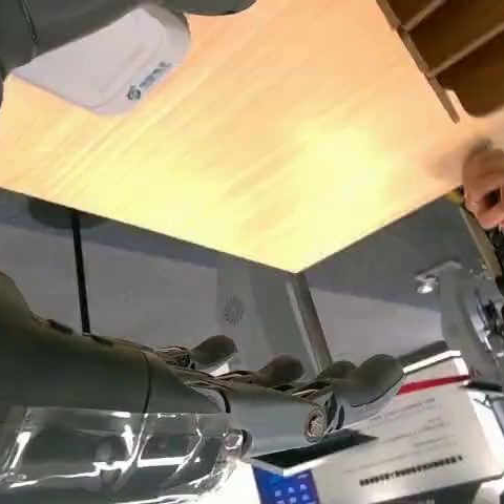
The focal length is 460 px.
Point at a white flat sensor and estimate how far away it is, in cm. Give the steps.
Pixel: (105, 58)
Edge pixels: (56, 96), (188, 31)
Apparent size = sqrt((188 - 56)^2 + (96 - 31)^2) = 147 px
Actual size ≈ 8.8 cm
Distance from the camera = focal length * actual size / apparent size = 460 * 8.8 / 147 = 27.5 cm
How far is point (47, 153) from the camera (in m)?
0.339
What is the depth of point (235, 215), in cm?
51.6
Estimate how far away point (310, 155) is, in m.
0.449
